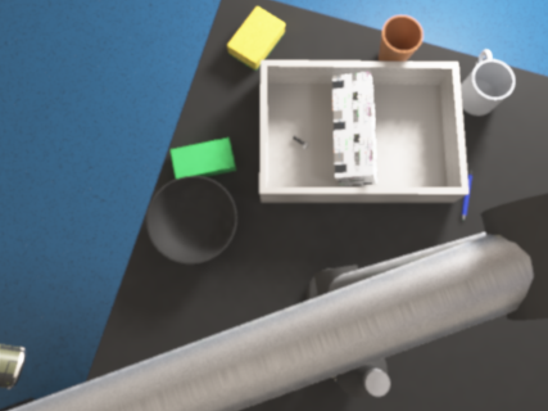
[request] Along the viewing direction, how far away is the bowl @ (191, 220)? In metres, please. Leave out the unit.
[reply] 0.92
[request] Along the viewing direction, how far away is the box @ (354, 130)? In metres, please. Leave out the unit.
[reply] 0.87
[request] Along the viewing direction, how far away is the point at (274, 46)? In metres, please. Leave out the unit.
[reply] 1.00
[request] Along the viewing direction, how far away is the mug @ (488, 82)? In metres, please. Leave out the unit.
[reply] 0.97
